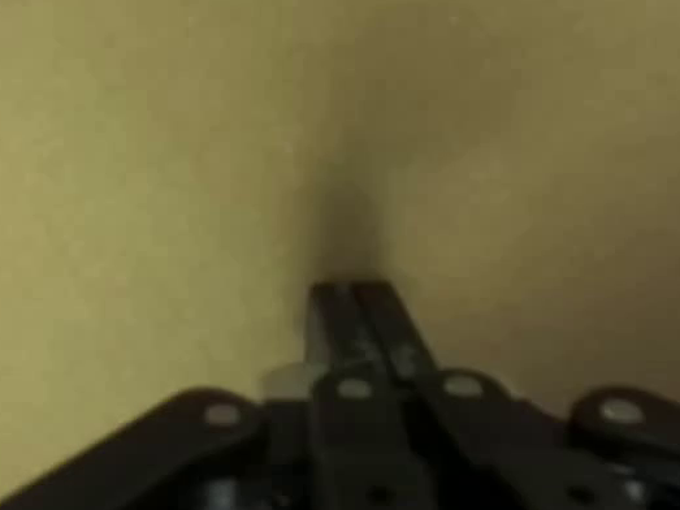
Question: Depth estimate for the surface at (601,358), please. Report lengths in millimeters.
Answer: That's 176 mm.

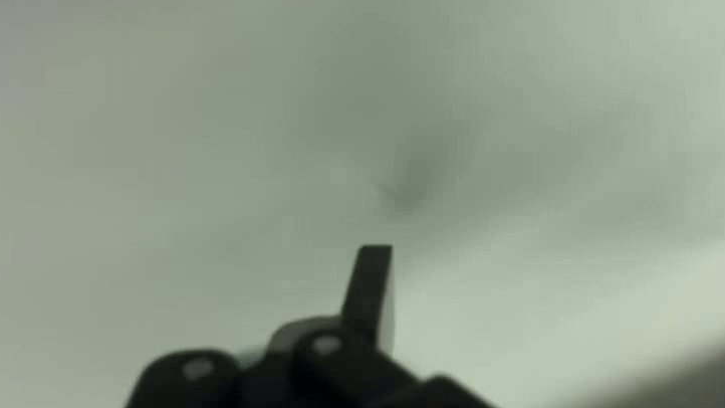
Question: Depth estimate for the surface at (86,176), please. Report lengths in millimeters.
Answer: That's 197 mm.

